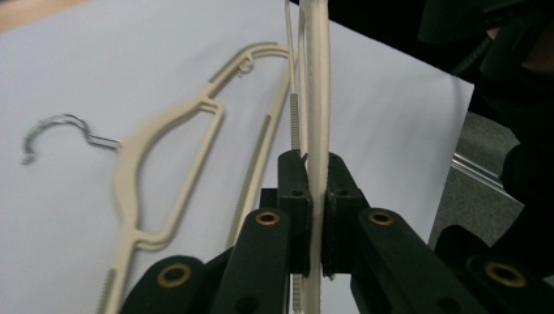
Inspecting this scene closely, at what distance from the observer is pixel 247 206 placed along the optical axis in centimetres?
23.5

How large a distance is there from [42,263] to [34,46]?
252mm

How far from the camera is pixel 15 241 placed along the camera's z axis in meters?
0.199

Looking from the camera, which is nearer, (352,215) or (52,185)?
(352,215)

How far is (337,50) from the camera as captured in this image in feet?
1.303

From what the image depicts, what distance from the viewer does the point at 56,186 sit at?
22.6 centimetres

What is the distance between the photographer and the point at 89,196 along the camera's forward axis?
0.225 m

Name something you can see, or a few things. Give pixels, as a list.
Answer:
- beige hanger (318, 79)

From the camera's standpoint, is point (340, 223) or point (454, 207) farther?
point (454, 207)

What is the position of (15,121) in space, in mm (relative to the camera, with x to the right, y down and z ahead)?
(-236, -32, 254)

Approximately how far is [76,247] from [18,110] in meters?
0.156

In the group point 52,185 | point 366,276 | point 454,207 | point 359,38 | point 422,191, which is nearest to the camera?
point 366,276

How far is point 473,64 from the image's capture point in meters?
0.415

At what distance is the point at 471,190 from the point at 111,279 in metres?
1.248

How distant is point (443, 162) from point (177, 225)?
275mm

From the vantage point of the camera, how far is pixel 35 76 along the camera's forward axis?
0.288 meters

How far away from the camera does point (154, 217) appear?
22.3 cm

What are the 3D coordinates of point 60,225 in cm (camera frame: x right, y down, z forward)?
(-16.0, 5.2, 20.9)
